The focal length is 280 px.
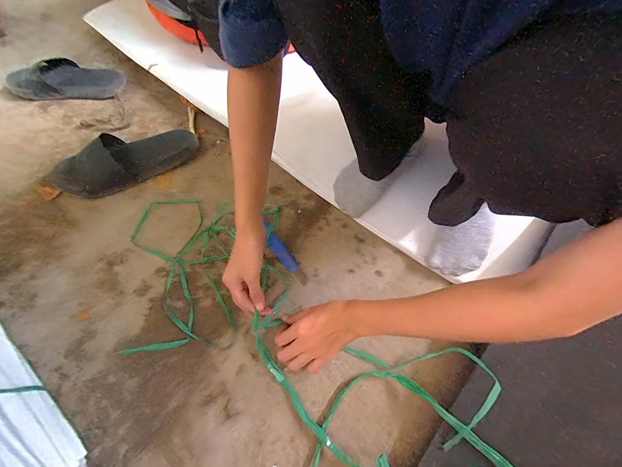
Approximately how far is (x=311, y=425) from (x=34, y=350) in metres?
0.439

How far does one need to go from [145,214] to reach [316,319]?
396mm

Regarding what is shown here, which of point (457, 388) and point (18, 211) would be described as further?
point (18, 211)

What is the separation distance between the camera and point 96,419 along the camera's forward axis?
0.395 m

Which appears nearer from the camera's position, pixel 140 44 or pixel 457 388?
pixel 457 388

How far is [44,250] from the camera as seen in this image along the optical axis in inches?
20.34

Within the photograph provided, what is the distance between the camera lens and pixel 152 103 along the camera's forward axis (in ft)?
2.253

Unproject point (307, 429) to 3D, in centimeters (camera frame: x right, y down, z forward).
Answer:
(-0.5, 26.3, 38.0)

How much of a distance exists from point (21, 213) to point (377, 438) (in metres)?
0.753

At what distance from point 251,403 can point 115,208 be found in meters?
0.447

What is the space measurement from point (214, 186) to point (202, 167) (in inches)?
2.29

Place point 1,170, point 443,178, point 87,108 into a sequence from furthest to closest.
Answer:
point 87,108, point 1,170, point 443,178

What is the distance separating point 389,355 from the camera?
41.7 cm

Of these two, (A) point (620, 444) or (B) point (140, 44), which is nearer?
(A) point (620, 444)

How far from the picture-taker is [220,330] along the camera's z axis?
44.4cm

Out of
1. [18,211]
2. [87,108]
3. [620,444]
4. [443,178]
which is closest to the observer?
[620,444]

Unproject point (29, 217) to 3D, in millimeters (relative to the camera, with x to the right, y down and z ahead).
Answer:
(-552, -31, 556)

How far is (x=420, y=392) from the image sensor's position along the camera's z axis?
1.229 feet

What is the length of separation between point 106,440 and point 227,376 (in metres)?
0.174

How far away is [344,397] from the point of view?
396mm

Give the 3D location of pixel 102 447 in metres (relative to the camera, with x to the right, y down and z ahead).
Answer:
(-0.279, 0.287, 0.379)

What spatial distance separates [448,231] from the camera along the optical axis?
0.453 meters

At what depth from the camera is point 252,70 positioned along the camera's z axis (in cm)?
31.1
